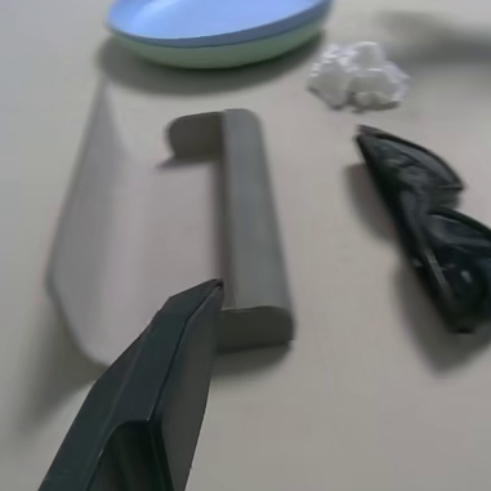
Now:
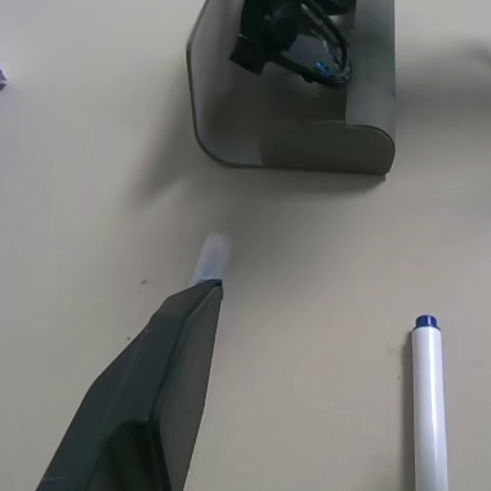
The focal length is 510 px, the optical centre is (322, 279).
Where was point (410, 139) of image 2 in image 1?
[307, 295]
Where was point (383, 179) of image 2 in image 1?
[289, 348]
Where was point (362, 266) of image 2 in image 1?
[284, 459]
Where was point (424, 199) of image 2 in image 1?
[333, 362]
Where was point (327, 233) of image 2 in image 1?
[241, 428]
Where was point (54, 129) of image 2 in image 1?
out of view
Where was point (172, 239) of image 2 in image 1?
hidden
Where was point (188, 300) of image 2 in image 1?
on the gripper
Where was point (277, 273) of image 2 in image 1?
out of view
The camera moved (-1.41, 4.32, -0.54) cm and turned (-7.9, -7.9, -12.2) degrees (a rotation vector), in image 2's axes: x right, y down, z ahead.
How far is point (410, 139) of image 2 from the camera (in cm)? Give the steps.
Match in image 1: (307, 295)
Lens distortion: small
With the camera's turn undone = (307, 295) rotated by (7.9, 7.9, 12.2) degrees = (382, 229)
Shift in y = 229 - 139 = 90 px
Pixels from centre = 229 - 279 = -50 px
Depth = (focal length * move down - pixels from centre * move ahead) / shift = (510 * 4.32 - (-50) * (-0.54)) / 90 = (2203.2 - 27) / 90 = 2176.2 / 90 = 24.2 cm
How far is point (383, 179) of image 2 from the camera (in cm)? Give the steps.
Match in image 1: (289, 348)
Lens distortion: small
With the camera's turn undone = (289, 348) rotated by (7.9, 7.9, 12.2) degrees = (353, 277)
Shift in y = 277 - 179 = 98 px
Pixels from centre = 277 - 279 = -2 px
Depth = (focal length * move down - pixels from centre * move ahead) / shift = (510 * 4.32 - (-2) * (-0.54)) / 98 = (2203.2 - 1.08) / 98 = 2202.12 / 98 = 22.5 cm
